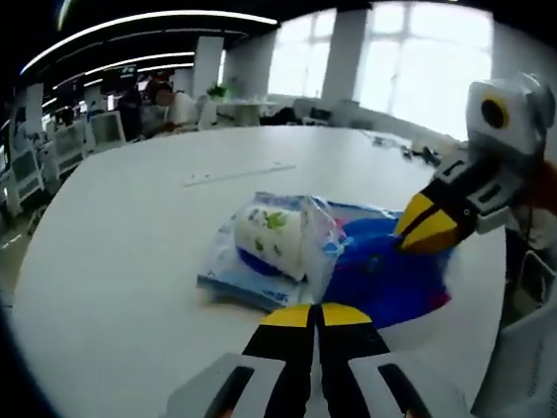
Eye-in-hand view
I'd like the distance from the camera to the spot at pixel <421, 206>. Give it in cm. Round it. Close to 13 cm.
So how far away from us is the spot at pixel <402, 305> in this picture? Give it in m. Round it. Around 0.13 m.
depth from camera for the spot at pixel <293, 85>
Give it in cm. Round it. Around 351 cm.
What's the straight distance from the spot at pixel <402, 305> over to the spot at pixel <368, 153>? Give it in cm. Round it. It comes to 79 cm.
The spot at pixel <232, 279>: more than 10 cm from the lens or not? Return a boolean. true
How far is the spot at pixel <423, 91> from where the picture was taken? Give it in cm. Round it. Around 169 cm.
